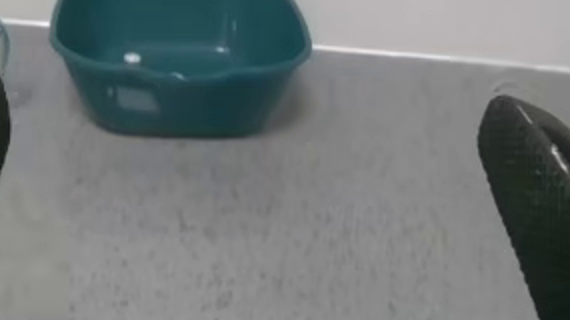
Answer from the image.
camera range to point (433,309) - 42.1 centimeters.
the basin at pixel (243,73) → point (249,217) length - 10.5 centimeters.
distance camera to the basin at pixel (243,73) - 47.8 centimeters.
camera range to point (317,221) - 47.4 centimeters.
